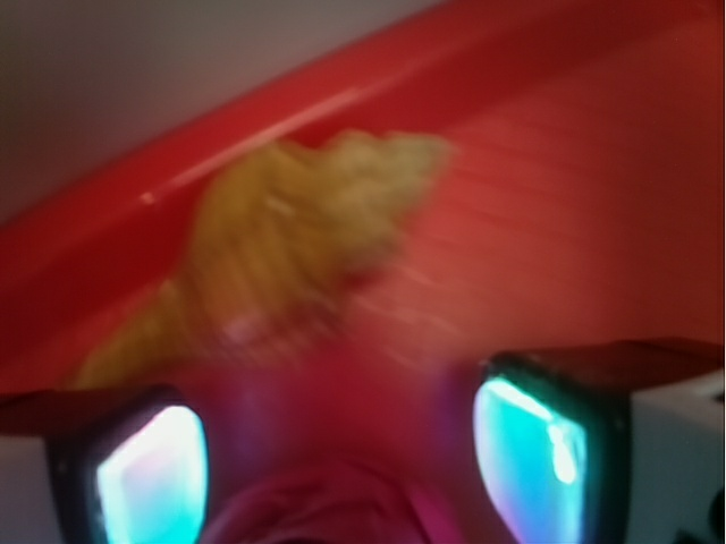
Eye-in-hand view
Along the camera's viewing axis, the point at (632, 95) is 0.099 m out.
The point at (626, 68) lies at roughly 0.100 m from the camera.
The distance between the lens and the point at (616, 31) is 0.101 m.
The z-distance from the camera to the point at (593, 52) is 0.101 m.
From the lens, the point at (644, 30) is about 0.101 m away.
